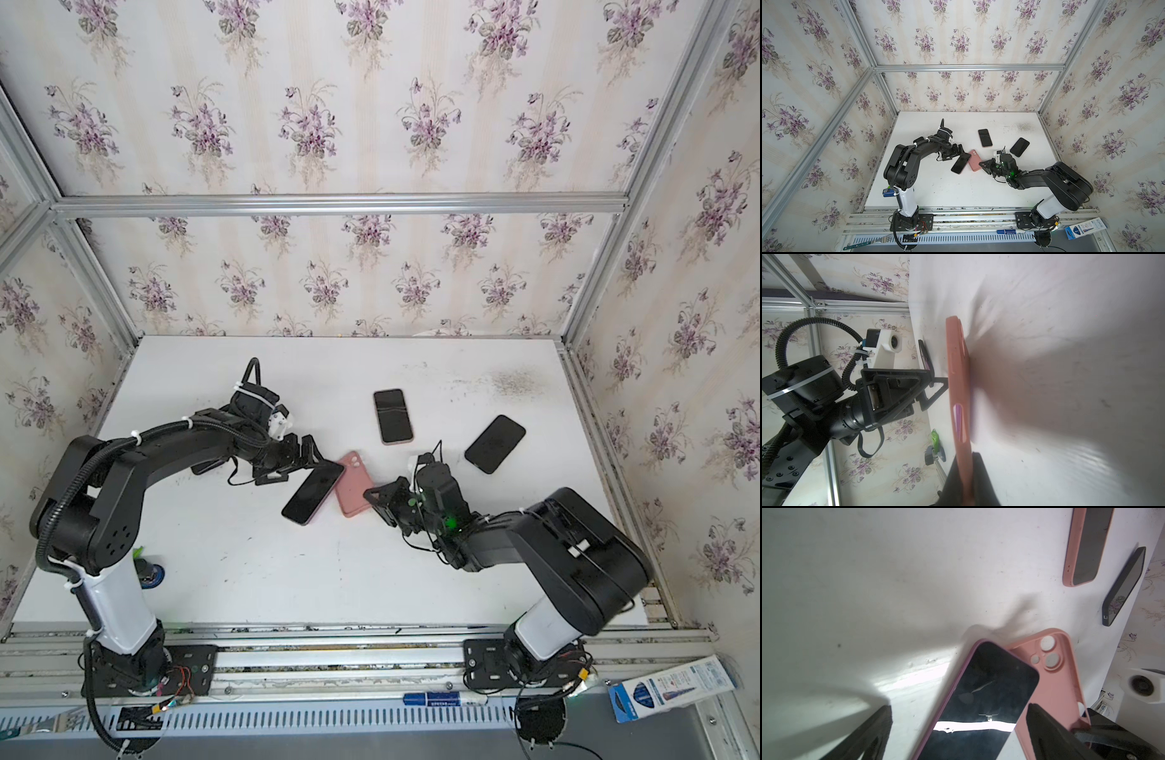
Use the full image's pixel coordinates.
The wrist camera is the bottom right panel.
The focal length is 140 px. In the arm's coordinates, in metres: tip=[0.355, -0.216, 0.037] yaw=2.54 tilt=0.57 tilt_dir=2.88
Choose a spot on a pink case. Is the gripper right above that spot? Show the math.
Pink case: at (1070, 554)
Where the gripper would land: (943, 688)
Gap right in the image ≈ 0.154 m
Gap up in the image ≈ 0.108 m
Image right, in the arm's axes = (cos(yaw), sin(yaw)) = (cos(2.54), sin(2.54)) = (-0.824, 0.566)
Image up, in the arm's axes = (-sin(yaw), cos(yaw)) = (-0.566, -0.824)
Move = gap right × image right + gap up × image up = 0.154 × (-0.824, 0.566) + 0.108 × (-0.566, -0.824) = (-0.188, -0.002) m
Goal = tip + move = (0.355, -0.216) + (-0.188, -0.002) = (0.167, -0.218) m
Distance to move = √((-0.188)² + (-0.002)²) = 0.188 m
Lined up (within 0.02 m)? 0.188 ≥ 0.02, so no
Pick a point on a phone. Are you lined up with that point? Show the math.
Phone: at (984, 693)
Where the gripper would land: (943, 688)
Gap right in the image ≈ 0.031 m
Gap up in the image ≈ -0.008 m
Image right, in the arm's axes = (cos(yaw), sin(yaw)) = (cos(2.54), sin(2.54)) = (-0.824, 0.566)
Image up, in the arm's axes = (-sin(yaw), cos(yaw)) = (-0.566, -0.824)
Move = gap right × image right + gap up × image up = 0.031 × (-0.824, 0.566) + (-0.008) × (-0.566, -0.824) = (-0.021, 0.024) m
Goal = tip + move = (0.355, -0.216) + (-0.021, 0.024) = (0.334, -0.192) m
Distance to move = √((-0.021)² + 0.024²) = 0.032 m
Lined up (within 0.02 m)? 0.032 ≥ 0.02, so no
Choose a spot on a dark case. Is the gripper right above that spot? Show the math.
Dark case: at (1123, 588)
Where the gripper would land: (943, 688)
Gap right in the image ≈ 0.398 m
Gap up in the image ≈ 0.071 m
Image right, in the arm's axes = (cos(yaw), sin(yaw)) = (cos(2.54), sin(2.54)) = (-0.824, 0.566)
Image up, in the arm's axes = (-sin(yaw), cos(yaw)) = (-0.566, -0.824)
Move = gap right × image right + gap up × image up = 0.398 × (-0.824, 0.566) + 0.071 × (-0.566, -0.824) = (-0.368, 0.167) m
Goal = tip + move = (0.355, -0.216) + (-0.368, 0.167) = (-0.013, -0.049) m
Distance to move = √((-0.368)² + 0.167²) = 0.404 m
Lined up (within 0.02 m)? 0.404 ≥ 0.02, so no
